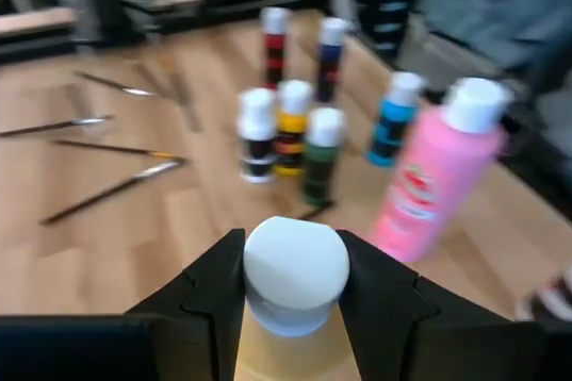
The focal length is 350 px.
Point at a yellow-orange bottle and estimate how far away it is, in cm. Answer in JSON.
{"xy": [295, 88], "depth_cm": 31.0}
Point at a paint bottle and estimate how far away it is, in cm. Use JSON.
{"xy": [402, 98], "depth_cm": 32.0}
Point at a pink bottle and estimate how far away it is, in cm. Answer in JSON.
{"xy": [452, 150], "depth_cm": 20.8}
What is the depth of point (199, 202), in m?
0.35
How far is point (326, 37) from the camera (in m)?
0.40
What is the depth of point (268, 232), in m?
0.09
